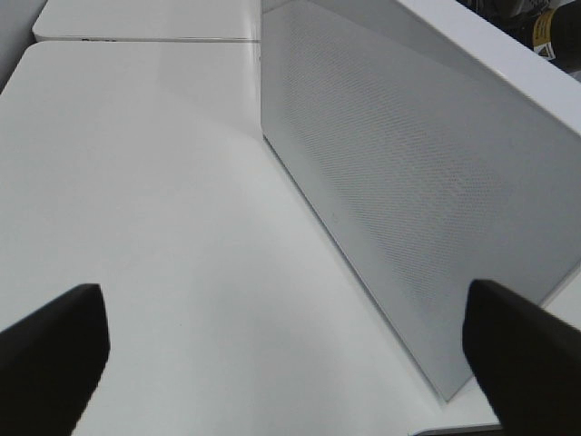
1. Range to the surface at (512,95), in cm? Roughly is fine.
20 cm.
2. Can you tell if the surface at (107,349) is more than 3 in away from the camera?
Yes.
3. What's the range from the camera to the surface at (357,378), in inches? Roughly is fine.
14 in.
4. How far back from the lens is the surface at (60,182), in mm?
471 mm.
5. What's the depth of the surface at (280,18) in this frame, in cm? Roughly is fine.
39 cm.
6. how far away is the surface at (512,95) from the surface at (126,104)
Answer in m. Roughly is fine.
0.47 m.
